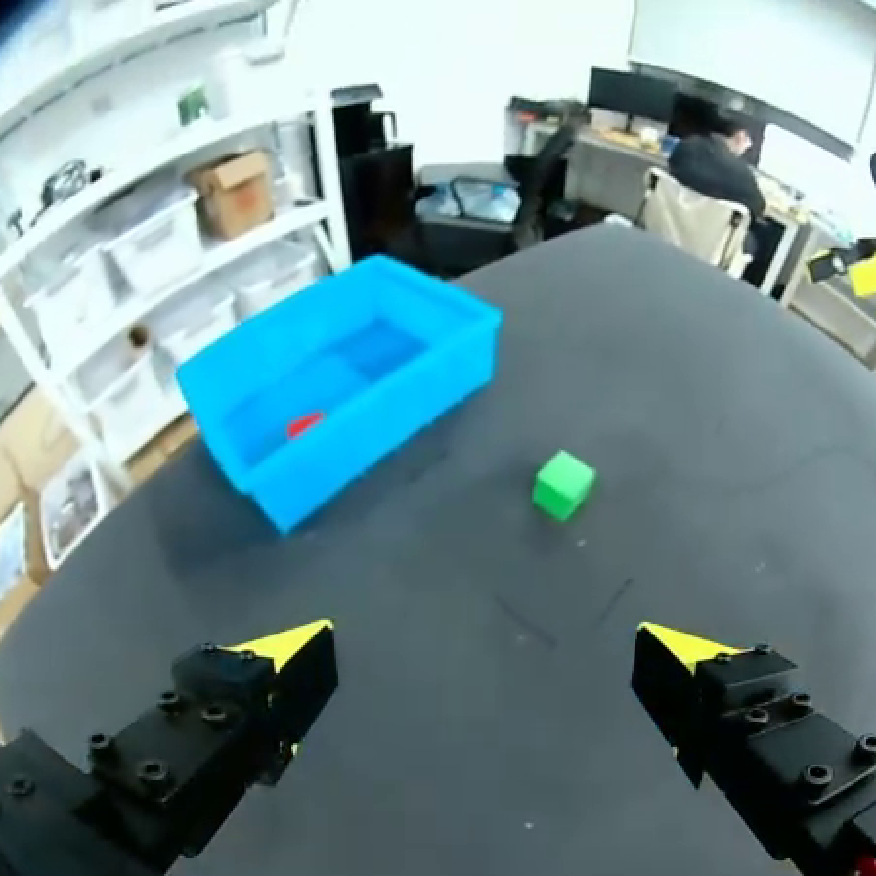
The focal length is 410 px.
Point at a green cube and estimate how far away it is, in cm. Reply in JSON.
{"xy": [566, 481], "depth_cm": 26.9}
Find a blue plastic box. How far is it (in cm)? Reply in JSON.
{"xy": [382, 345], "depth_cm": 38.3}
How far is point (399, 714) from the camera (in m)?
0.204
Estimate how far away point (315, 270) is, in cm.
141.2
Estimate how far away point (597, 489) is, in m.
0.301
